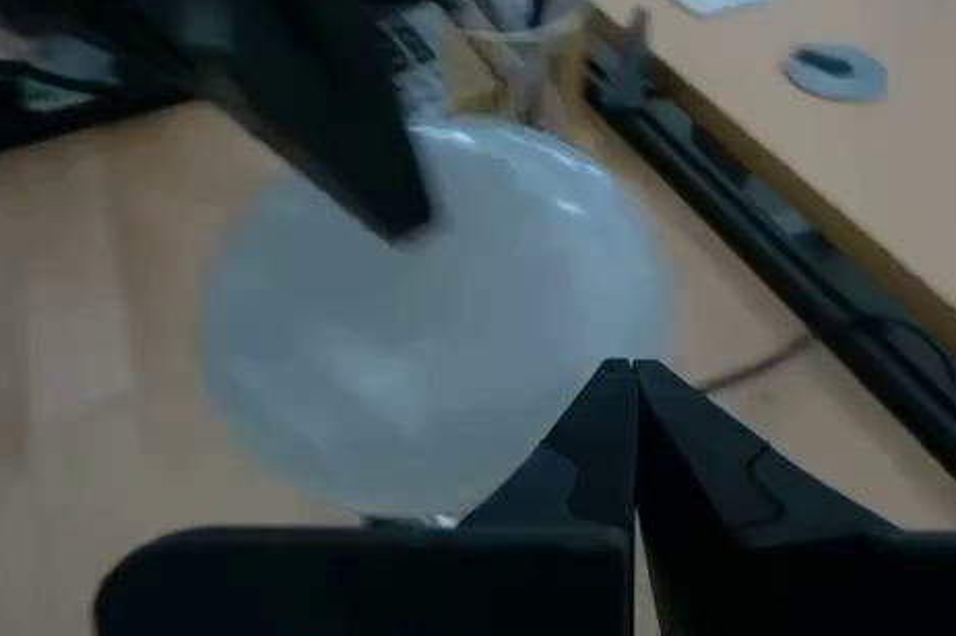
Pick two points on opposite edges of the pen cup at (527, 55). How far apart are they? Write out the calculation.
True size ≈ 7.2 cm
Endpoints: (458, 38), (584, 70)
Size in pixels = √((584 − 458)² + (70 − 38)²) = 130 px
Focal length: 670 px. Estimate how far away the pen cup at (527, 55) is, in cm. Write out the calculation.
Distance = focal length × true size ÷ size in pixels = 670 × 7.2 ÷ 130 = 37.1 cm
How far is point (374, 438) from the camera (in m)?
0.130
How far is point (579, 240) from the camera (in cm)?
14.7
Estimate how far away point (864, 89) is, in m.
0.468
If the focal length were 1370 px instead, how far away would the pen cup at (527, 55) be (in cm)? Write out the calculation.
Distance = focal length × true size ÷ size in pixels = 1370 × 7.2 ÷ 130 = 75.9 cm
